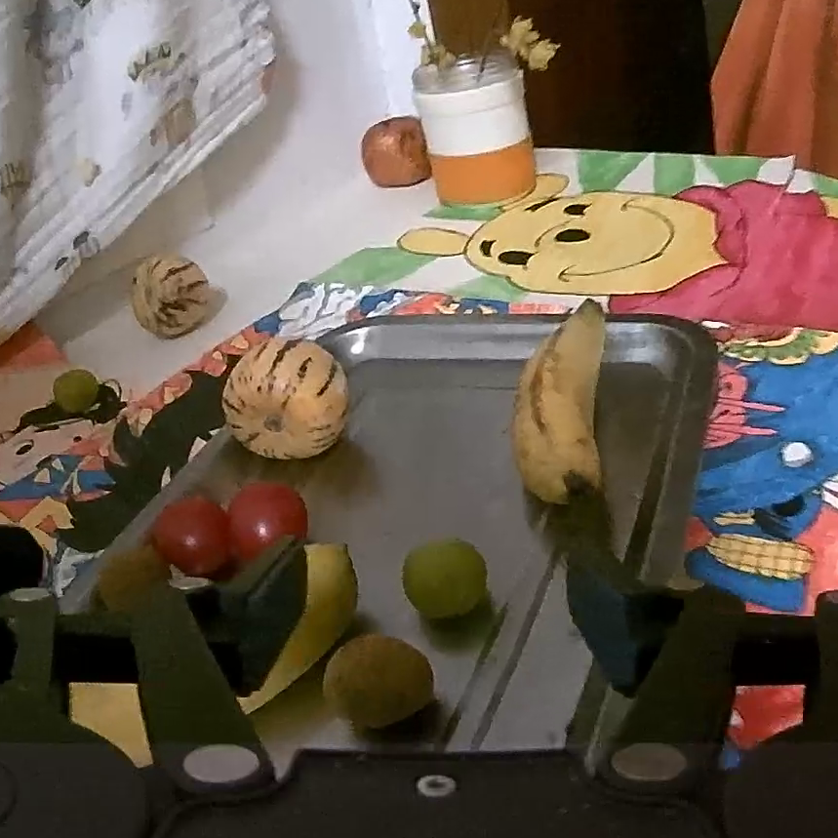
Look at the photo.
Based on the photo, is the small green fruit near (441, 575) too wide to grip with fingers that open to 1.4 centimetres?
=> Yep.
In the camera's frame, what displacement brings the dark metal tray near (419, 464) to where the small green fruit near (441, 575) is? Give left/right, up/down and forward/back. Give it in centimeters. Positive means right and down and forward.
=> (+0.8, +2.5, -7.8)
